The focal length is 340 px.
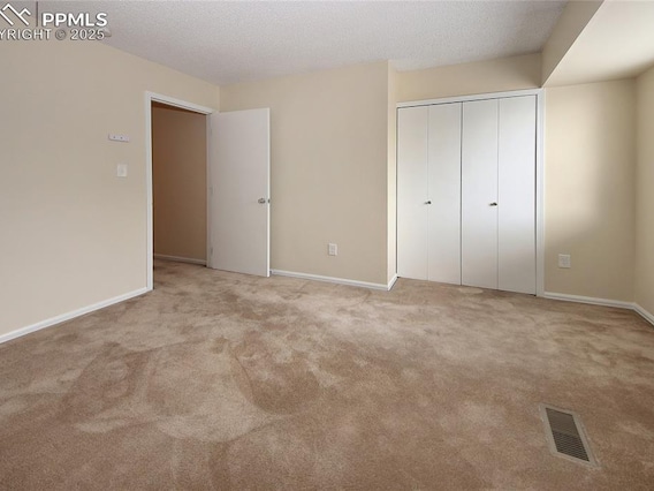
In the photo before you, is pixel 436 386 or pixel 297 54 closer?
pixel 436 386

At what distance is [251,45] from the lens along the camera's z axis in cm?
318

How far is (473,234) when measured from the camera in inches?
144

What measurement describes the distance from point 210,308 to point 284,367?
4.38 feet

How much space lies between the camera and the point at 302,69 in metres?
3.80

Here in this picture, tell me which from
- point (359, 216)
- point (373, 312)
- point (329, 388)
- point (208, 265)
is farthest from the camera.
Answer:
point (208, 265)

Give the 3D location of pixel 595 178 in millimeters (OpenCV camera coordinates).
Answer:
(2524, -632, 3151)

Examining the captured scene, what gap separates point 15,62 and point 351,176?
113 inches

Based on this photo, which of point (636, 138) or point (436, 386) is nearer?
point (436, 386)

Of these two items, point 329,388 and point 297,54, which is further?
point 297,54

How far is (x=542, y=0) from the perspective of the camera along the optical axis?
2.40 m

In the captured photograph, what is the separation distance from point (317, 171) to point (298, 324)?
193cm

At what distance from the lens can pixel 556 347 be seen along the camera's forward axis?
2.29m

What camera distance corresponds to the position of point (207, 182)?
4.57m

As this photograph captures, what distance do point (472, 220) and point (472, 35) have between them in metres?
1.75

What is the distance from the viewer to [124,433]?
1481 millimetres

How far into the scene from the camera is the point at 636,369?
199 cm

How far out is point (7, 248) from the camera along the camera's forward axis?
248cm

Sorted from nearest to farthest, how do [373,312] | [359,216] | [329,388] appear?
[329,388]
[373,312]
[359,216]

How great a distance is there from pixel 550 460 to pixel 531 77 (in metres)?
3.43

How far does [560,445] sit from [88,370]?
2475 mm

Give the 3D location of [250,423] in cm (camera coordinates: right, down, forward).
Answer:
(-35, 81, 154)

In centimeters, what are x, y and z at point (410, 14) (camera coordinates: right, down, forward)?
(65, -178, 261)
